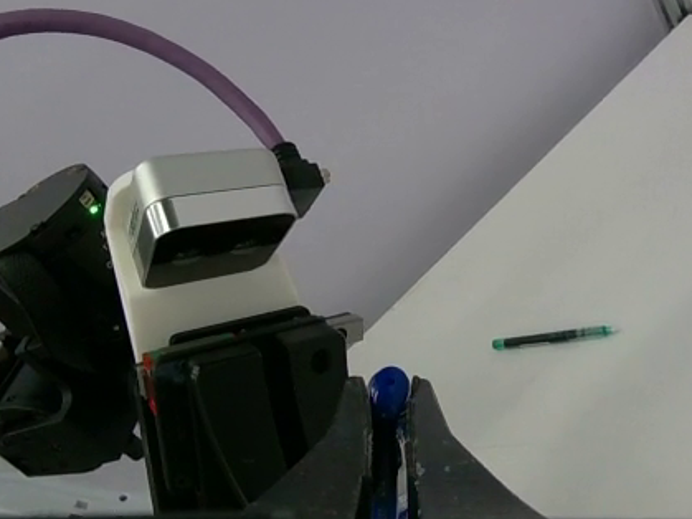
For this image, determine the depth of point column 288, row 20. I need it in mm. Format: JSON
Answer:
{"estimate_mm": 686}
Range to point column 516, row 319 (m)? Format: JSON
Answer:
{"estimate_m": 0.603}
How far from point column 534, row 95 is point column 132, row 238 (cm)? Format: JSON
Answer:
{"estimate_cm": 71.3}
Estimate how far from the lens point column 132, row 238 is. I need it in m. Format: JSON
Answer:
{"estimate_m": 0.196}
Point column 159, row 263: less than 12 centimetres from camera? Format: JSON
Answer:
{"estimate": false}
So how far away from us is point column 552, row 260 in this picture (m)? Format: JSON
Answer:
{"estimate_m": 0.628}
